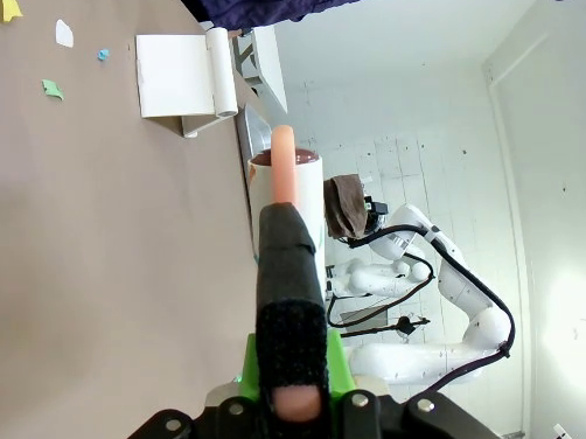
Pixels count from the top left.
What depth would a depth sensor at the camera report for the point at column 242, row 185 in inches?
33.3 inches
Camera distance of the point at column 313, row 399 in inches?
4.1 inches
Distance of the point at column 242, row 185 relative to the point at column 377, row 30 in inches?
137.6 inches
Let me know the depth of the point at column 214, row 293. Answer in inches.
23.0 inches
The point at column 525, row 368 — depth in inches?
148.3 inches
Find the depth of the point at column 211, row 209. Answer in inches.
25.1 inches
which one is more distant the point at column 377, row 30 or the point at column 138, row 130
The point at column 377, row 30
